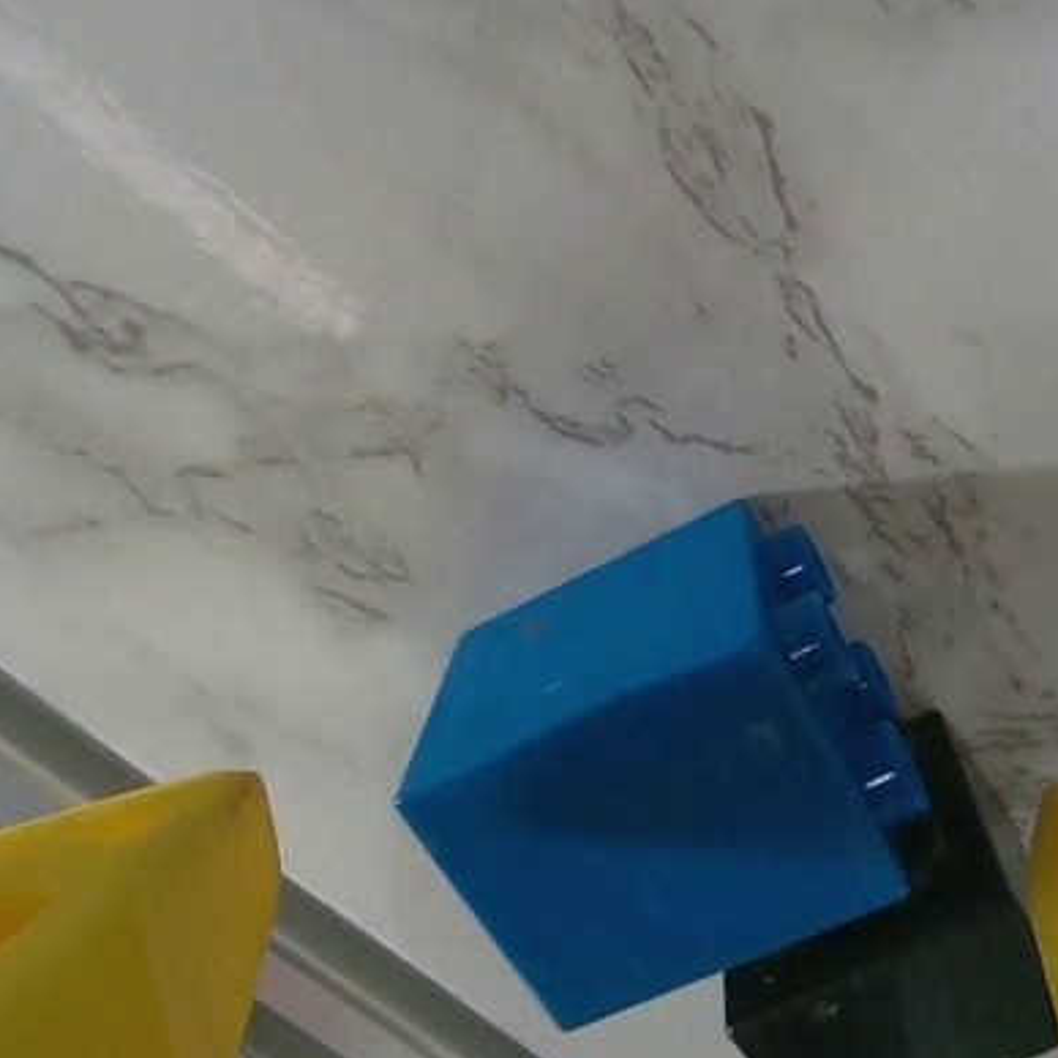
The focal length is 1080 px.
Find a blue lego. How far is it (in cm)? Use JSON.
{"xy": [650, 808], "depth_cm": 9.8}
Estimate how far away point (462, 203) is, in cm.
11.2
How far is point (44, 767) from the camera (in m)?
0.137
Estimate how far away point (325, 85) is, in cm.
10.9
